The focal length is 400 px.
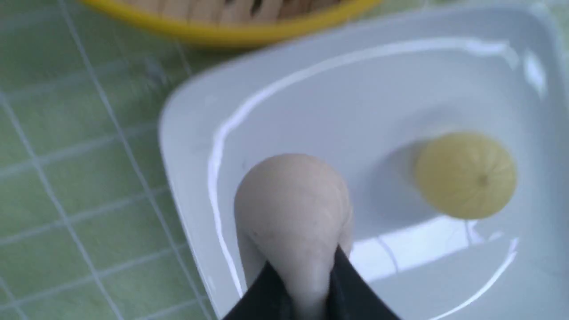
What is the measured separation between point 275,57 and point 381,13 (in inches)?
2.89

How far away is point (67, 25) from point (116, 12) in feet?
0.216

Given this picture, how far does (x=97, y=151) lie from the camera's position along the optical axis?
0.241 metres

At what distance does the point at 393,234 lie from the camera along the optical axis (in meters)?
0.273

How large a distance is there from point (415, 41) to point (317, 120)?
0.080 meters

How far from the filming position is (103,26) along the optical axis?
0.773 feet

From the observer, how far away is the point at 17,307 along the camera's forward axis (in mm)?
244

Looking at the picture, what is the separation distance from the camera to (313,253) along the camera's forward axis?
0.287 ft

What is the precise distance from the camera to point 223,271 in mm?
254

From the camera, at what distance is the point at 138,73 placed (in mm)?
241

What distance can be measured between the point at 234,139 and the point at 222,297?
0.329ft

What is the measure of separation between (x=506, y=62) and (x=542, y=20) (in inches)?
1.64

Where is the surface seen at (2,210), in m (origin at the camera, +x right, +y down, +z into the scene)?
(-0.166, 0.026, 0.235)

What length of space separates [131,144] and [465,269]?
24.0 centimetres

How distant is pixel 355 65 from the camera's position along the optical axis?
0.254 m

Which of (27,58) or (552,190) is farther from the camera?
(552,190)

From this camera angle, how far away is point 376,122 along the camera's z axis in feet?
0.856

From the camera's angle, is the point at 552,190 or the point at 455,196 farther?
the point at 552,190

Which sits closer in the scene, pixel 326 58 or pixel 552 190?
pixel 326 58

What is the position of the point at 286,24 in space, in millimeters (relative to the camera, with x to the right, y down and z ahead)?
(0, -73, 208)

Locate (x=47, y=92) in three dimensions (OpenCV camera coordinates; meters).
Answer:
(-0.138, -0.042, 0.234)
